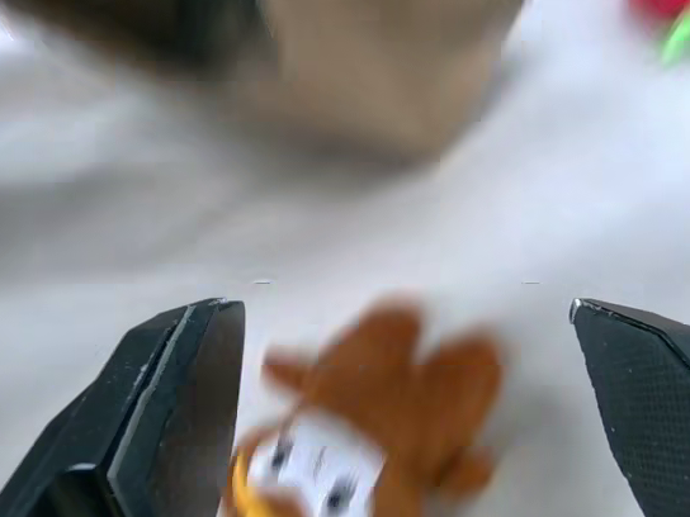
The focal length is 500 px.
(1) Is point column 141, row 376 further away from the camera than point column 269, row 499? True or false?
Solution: false
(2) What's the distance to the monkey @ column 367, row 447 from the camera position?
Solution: approximately 5.0 in
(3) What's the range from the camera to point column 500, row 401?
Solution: approximately 5.3 in
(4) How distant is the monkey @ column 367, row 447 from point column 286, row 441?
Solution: approximately 0.8 in
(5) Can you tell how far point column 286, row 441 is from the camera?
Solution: approximately 5.1 in
